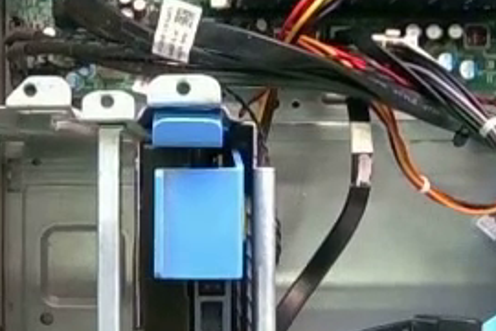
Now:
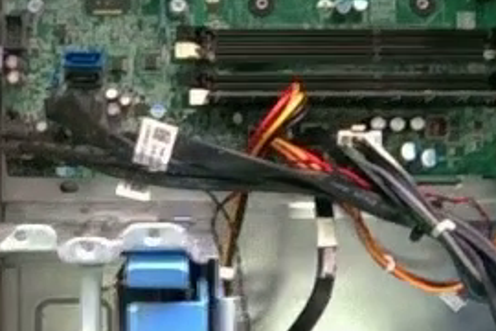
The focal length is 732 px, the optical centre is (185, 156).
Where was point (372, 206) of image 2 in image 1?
[412, 106]
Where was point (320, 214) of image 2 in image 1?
[354, 119]
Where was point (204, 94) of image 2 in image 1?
out of view
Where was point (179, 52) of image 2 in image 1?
out of view
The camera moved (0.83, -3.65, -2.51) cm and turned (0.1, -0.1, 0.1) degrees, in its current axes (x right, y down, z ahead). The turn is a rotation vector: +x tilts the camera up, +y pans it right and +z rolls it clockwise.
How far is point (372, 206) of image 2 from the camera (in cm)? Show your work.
Match in image 1: (412, 106)
Lens distortion: small
Without the rotation = (412, 106) rotated by (-0.1, 0.1, -0.1) degrees = (413, 107)
Disparity in y = 107 - 206 = -99 px
Pixels from centre = 107 - 156 = -49 px
Depth = (focal length * move down - pixels from centre * move ahead) / disparity = (732 * (-3.65) - (-49) * (-2.51)) / (-99) = (-2671.8 - 122.99) / (-99) = -2794.79 / (-99) = 28.2 cm
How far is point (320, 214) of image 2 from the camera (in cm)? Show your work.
Match in image 1: (354, 119)
Lens distortion: small
Without the rotation = (354, 119) rotated by (-0.1, 0.1, -0.1) degrees = (355, 120)
Disparity in y = 120 - 214 = -94 px
Pixels from centre = 120 - 156 = -36 px
Depth = (focal length * move down - pixels from centre * move ahead) / disparity = (732 * (-3.65) - (-36) * (-2.51)) / (-94) = (-2671.8 - 90.36) / (-94) = -2762.16 / (-94) = 29.4 cm
